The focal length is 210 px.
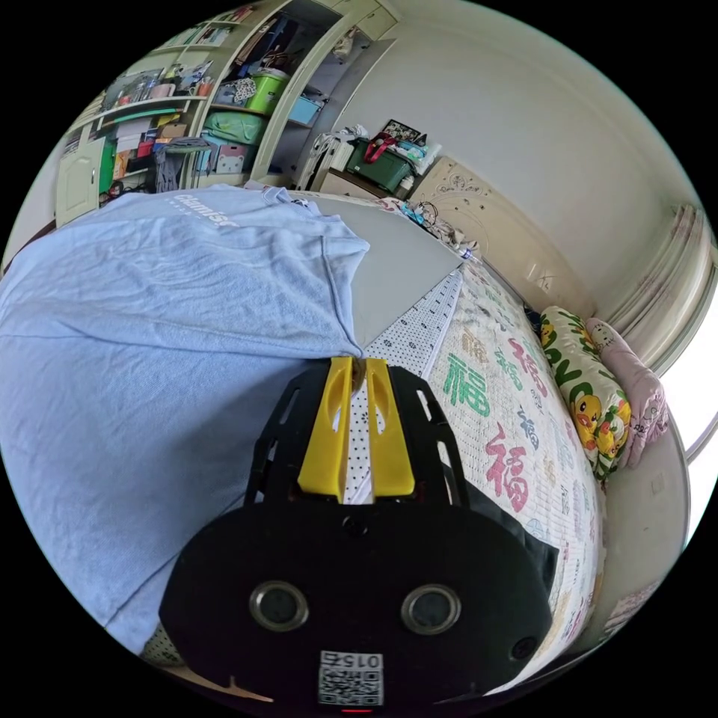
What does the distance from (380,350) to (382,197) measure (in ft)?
7.015

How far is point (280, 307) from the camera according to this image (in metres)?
0.262

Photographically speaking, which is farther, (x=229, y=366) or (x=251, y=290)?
(x=251, y=290)

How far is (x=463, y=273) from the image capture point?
43.46 inches

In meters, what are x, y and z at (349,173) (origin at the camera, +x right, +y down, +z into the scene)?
(-0.079, -2.131, 1.831)

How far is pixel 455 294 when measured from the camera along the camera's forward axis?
69.6cm

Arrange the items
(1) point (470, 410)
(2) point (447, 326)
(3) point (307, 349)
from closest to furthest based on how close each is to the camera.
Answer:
(3) point (307, 349), (1) point (470, 410), (2) point (447, 326)

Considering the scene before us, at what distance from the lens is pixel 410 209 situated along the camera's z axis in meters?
1.661

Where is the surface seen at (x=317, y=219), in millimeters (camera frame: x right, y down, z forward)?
(-111, -404, 515)

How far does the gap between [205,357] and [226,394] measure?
4.5 cm

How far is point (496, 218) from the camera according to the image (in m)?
1.771

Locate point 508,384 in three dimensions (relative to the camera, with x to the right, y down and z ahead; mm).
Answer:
(418, 61, 494)

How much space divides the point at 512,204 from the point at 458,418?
2805 mm

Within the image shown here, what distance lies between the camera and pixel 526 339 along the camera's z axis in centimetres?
98.1

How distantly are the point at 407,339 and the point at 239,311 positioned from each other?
0.279 metres

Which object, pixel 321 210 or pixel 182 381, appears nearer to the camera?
pixel 182 381

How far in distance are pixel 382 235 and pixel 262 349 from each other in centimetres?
72.0

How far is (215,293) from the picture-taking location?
22.4 centimetres

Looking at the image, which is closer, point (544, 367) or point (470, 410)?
point (470, 410)

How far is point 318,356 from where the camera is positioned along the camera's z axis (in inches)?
9.52

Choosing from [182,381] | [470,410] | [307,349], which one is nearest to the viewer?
[182,381]

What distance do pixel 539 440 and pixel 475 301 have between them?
611mm

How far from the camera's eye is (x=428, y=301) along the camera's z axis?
540 millimetres
